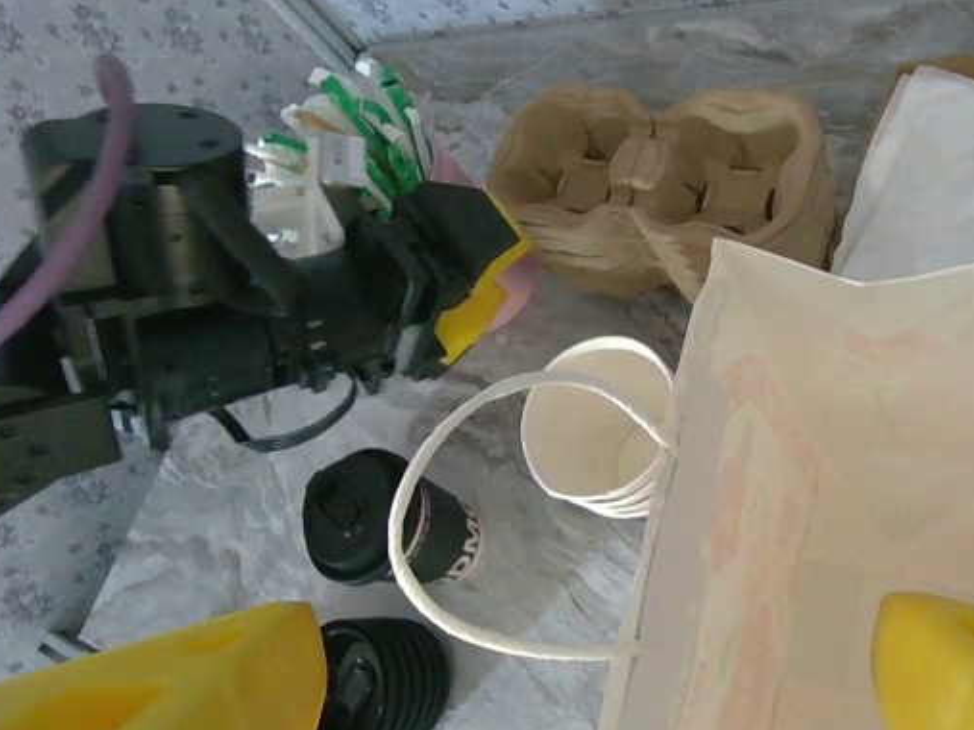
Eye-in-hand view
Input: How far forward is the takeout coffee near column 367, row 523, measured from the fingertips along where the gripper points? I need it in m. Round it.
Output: 0.31 m.
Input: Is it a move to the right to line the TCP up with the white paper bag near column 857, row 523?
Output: Yes.
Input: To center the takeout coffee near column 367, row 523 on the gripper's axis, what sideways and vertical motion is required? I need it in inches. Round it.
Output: Left 5 in; down 9 in.
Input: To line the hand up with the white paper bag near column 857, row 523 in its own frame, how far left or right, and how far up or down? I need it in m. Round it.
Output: Right 0.16 m; down 0.22 m.
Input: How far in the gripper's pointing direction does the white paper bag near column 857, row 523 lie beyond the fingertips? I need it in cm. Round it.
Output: 30 cm.
